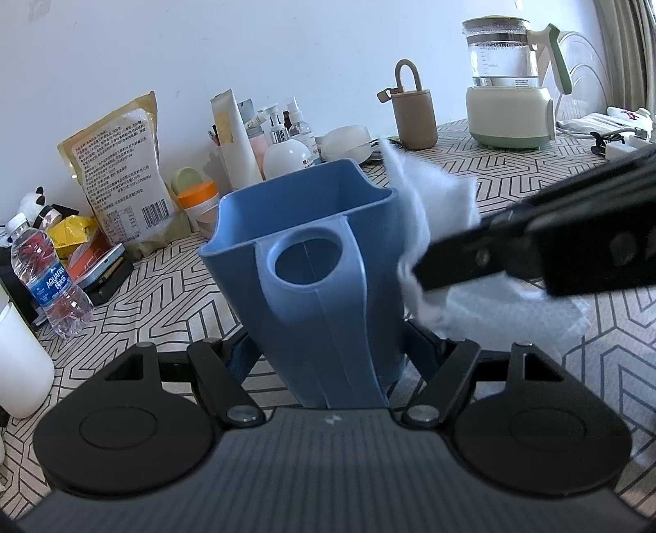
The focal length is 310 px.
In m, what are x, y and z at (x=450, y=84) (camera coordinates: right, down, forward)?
(0.278, -0.401, 0.598)

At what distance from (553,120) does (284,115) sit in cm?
39.1

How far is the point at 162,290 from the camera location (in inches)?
10.52

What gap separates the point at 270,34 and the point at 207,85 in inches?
5.54

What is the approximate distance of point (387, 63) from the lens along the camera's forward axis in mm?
522

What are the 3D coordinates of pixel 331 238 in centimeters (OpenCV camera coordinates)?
(0.0, -0.5, 7.8)

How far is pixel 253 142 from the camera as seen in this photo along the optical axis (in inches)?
14.60

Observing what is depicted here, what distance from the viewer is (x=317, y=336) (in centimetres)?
8.0

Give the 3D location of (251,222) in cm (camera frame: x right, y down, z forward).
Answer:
(-3.6, -1.6, 13.6)

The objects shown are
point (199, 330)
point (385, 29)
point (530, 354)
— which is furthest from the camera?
point (385, 29)

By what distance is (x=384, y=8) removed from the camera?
0.469 metres

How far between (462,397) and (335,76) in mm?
560

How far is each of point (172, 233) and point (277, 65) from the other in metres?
0.327

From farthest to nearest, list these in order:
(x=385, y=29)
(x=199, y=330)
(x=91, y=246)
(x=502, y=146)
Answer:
1. (x=385, y=29)
2. (x=502, y=146)
3. (x=91, y=246)
4. (x=199, y=330)

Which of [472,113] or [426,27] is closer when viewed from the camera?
[472,113]

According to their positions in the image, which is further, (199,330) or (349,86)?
(349,86)

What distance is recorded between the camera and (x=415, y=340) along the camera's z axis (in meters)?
0.112

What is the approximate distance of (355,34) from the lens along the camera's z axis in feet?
1.553

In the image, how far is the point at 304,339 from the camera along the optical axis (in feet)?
0.263

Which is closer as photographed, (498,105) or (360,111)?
(498,105)

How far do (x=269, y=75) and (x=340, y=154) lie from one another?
0.199 metres

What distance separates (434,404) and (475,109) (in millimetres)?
457

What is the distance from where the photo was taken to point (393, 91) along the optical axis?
1.505 feet
